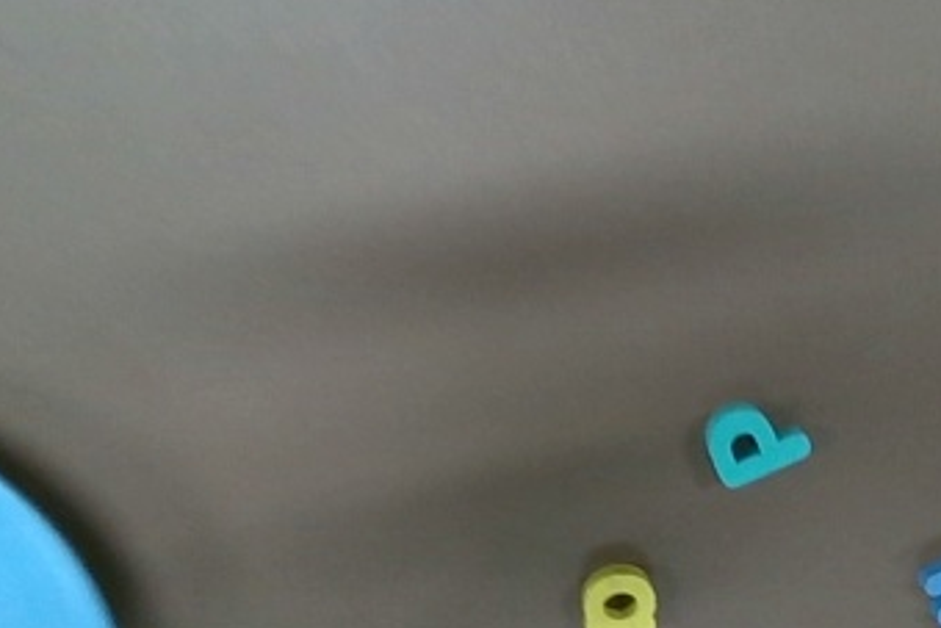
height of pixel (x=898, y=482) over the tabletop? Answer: Its height is 0 mm.
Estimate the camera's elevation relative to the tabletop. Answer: It's 327 mm up.
